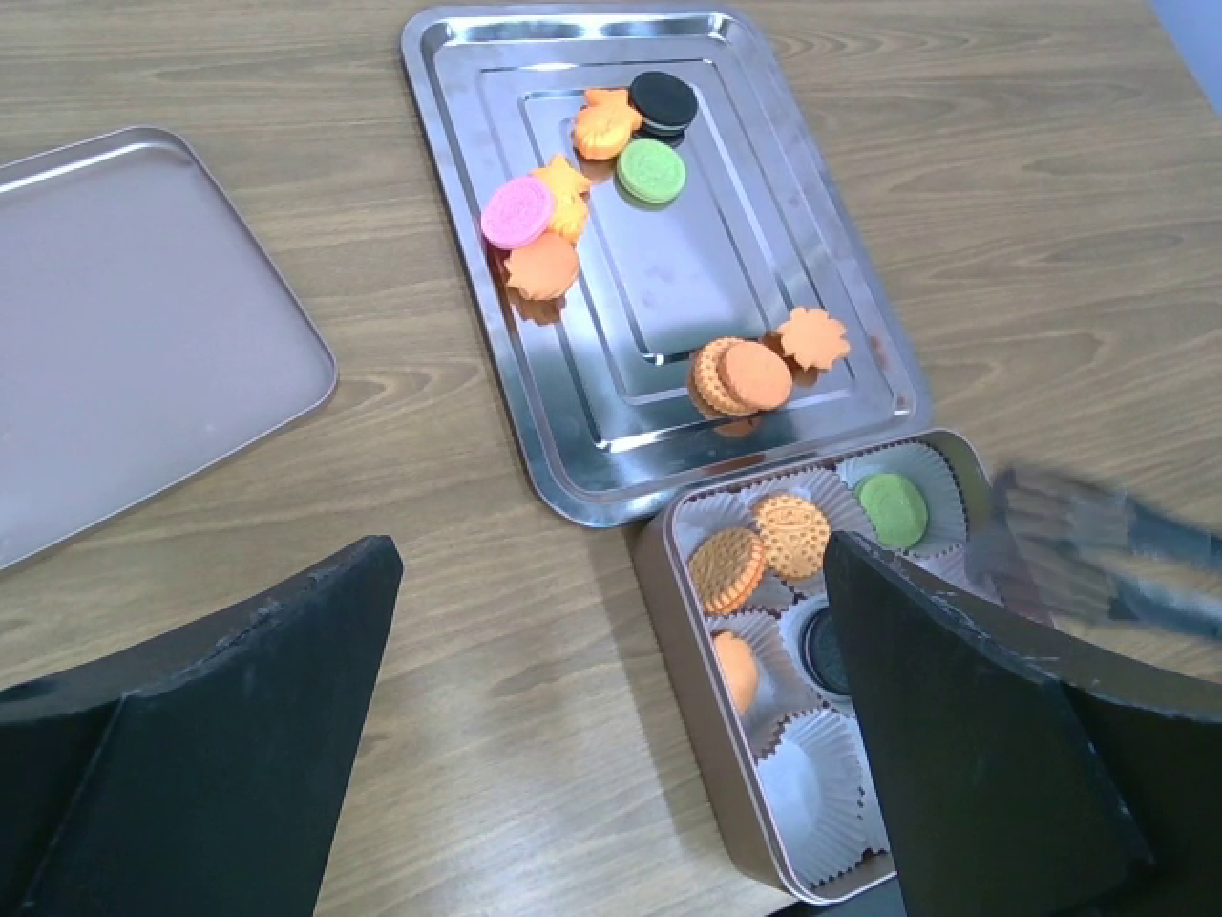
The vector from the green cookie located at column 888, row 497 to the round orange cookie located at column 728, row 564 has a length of 12 cm.
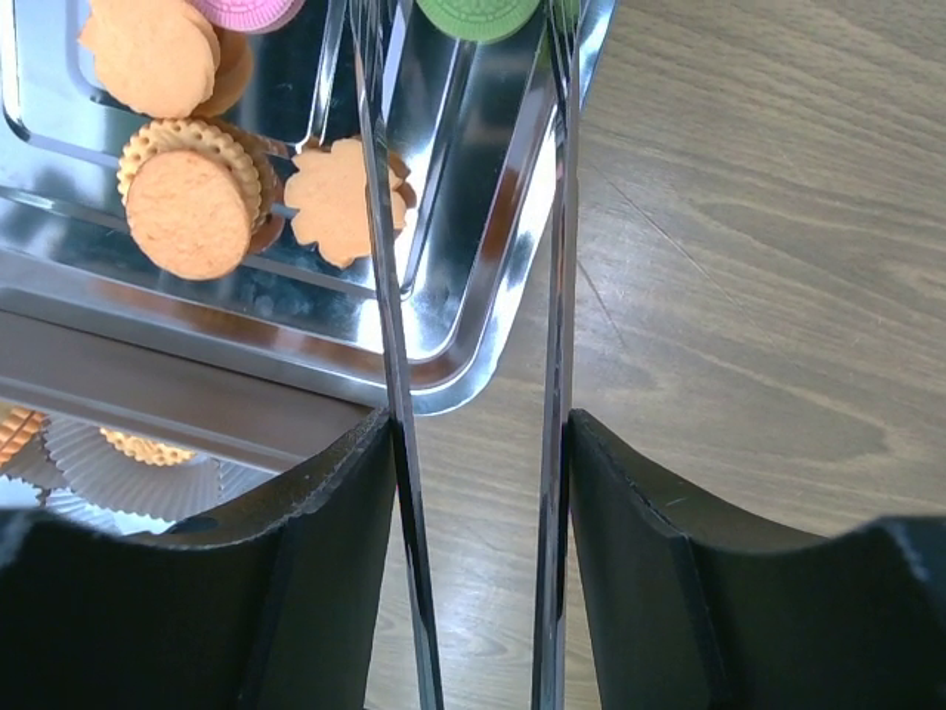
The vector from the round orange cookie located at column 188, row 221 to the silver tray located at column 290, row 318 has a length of 5 cm.
